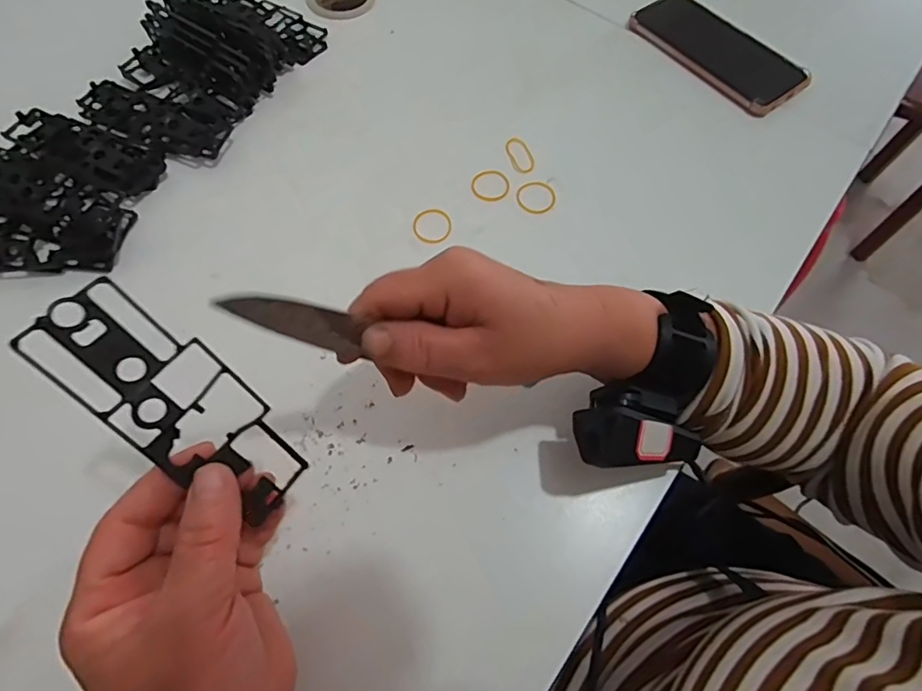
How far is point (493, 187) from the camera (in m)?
0.415
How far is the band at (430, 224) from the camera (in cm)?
39.8
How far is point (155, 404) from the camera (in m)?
0.216
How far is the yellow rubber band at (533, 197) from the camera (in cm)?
41.4
